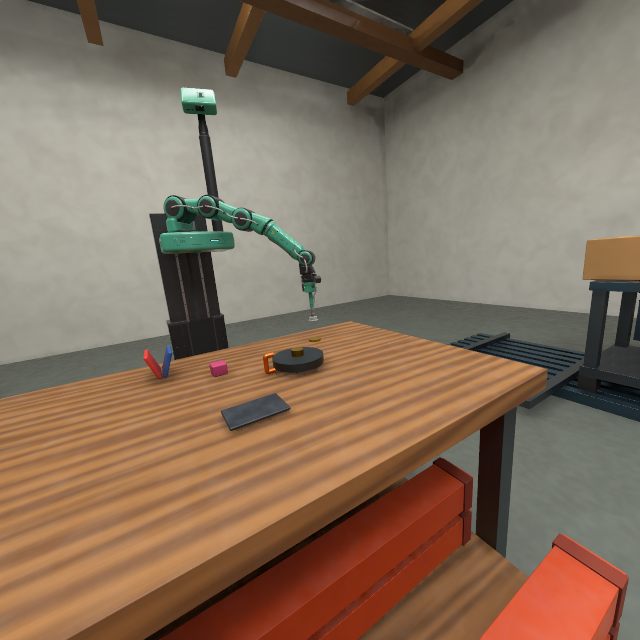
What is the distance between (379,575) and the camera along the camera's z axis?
2.363 ft

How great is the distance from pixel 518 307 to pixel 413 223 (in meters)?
3.039

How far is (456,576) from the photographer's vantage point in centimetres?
86.7

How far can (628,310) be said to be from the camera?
226.5 centimetres

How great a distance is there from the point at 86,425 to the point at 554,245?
19.807 ft

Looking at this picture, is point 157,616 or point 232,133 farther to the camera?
point 232,133

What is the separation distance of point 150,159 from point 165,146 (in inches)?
13.81

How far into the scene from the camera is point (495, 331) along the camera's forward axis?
3.858 meters

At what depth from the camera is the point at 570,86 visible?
409.7cm

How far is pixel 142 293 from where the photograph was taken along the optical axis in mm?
4997

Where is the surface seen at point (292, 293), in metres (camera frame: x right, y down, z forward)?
(-0.631, -0.608, 6.481)

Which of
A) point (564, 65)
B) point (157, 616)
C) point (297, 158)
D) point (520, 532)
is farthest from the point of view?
point (297, 158)

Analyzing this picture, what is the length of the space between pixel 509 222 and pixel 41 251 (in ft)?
25.217

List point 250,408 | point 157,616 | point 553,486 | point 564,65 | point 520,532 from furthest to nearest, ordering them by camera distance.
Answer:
point 564,65 → point 553,486 → point 520,532 → point 250,408 → point 157,616

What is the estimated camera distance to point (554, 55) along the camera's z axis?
13.728 feet

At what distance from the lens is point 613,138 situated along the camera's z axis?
12.557ft

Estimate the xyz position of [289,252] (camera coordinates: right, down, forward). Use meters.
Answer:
(-0.130, -0.288, 1.207)

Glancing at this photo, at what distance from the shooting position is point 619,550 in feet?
3.497

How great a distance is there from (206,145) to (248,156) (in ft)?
16.075

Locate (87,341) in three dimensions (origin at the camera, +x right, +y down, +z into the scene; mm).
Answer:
(-3865, 357, 4699)

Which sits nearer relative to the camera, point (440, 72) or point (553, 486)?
point (553, 486)

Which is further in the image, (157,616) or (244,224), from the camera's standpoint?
(244,224)

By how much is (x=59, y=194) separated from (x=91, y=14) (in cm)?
233.0
